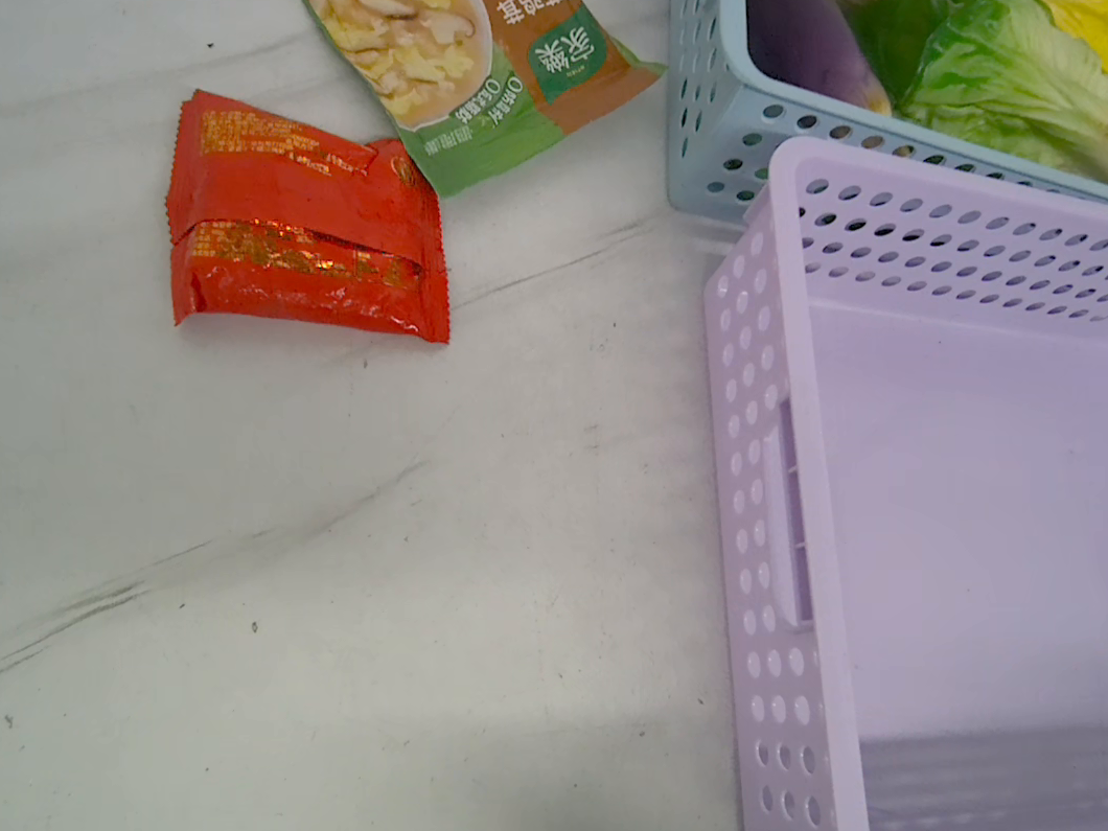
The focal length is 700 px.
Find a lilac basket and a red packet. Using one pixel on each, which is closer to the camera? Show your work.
Lilac basket: at (1102, 622), depth ≈ 35.1 cm
Red packet: at (307, 235), depth ≈ 25.1 cm
Compare the depths: 25.1 < 35.1
Closer to the camera: red packet
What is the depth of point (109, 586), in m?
0.229
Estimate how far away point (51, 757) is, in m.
0.215
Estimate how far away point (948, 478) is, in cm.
34.2
